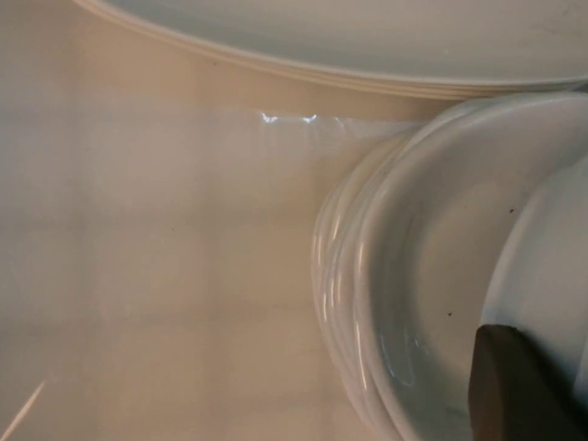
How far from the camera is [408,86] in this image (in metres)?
0.200

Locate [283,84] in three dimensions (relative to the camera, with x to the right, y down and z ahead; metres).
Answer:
(-0.004, -0.054, 0.222)

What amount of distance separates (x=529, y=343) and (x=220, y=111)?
150 mm

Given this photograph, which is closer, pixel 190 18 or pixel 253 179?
pixel 190 18

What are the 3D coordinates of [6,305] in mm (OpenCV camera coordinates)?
(-100, 30, 198)

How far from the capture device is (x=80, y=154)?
0.670 feet

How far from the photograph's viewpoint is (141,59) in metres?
0.209

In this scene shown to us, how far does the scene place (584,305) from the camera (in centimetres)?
9.8

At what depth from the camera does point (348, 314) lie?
0.182 meters

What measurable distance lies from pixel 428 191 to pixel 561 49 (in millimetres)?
87

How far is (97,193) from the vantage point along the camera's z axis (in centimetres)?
20.6

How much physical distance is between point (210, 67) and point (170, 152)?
37 mm

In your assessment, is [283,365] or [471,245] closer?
[471,245]

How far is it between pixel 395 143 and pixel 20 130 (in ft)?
0.450

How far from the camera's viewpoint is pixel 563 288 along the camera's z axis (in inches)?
4.21

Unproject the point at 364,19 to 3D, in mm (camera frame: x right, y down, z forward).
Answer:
(25, -73, 200)

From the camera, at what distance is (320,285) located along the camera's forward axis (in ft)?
0.680

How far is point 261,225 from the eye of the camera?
22.1cm

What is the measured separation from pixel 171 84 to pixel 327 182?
0.234 feet

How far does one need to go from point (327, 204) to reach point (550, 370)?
13.2cm
